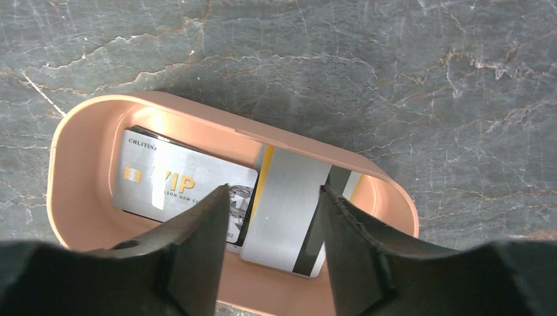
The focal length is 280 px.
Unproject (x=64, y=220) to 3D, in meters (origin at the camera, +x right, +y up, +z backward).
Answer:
(-0.115, -0.033, -0.151)

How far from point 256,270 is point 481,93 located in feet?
0.585

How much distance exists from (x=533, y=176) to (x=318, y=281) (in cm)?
15.7

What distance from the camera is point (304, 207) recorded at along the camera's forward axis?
17.9 centimetres

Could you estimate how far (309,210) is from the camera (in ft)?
0.590

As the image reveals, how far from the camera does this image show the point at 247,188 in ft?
0.577

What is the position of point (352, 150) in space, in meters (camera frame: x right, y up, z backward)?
(0.047, 0.005, -0.179)

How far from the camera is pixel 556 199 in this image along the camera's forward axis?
188mm

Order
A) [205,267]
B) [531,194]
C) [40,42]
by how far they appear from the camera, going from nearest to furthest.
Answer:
[205,267]
[40,42]
[531,194]

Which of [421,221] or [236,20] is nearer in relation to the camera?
[236,20]

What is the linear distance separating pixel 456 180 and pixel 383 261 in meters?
0.154

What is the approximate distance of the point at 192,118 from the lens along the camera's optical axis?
0.424ft

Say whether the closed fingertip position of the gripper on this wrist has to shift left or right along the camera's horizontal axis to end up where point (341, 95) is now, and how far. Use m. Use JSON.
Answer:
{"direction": "right", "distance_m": 0.040}

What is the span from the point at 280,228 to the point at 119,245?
0.120 metres

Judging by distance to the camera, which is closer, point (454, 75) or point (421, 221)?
point (454, 75)

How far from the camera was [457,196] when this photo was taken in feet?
0.616

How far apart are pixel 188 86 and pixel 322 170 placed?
0.310 feet

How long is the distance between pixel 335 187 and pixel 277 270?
71 millimetres

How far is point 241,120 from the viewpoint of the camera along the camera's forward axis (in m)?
0.153

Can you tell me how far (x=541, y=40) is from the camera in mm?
159

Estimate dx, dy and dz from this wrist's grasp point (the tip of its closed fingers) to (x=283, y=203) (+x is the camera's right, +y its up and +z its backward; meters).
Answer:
(0.006, -0.011, -0.029)

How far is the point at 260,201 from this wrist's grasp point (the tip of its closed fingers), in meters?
0.032

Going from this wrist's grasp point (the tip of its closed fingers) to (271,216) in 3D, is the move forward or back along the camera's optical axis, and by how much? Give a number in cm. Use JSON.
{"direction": "forward", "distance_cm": 3.2}

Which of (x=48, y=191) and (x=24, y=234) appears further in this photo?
(x=24, y=234)

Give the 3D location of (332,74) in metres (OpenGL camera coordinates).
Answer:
(0.032, 0.049, -0.165)

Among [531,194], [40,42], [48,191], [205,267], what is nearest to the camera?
[205,267]

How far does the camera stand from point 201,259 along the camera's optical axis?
0.315 ft
